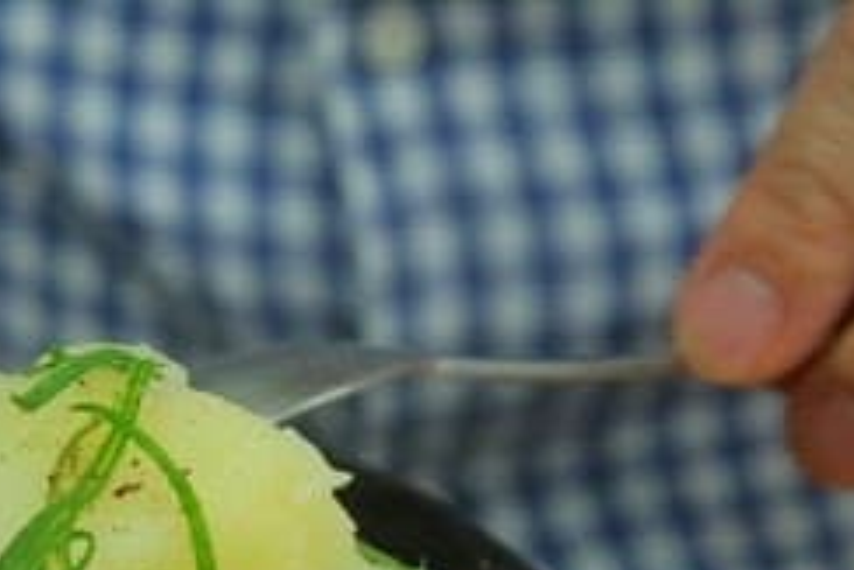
Input: Checking: how far is the boiled potato chunk at (148, 522) from my camera right now, in cm? Format: JSON
Output: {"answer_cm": 53}
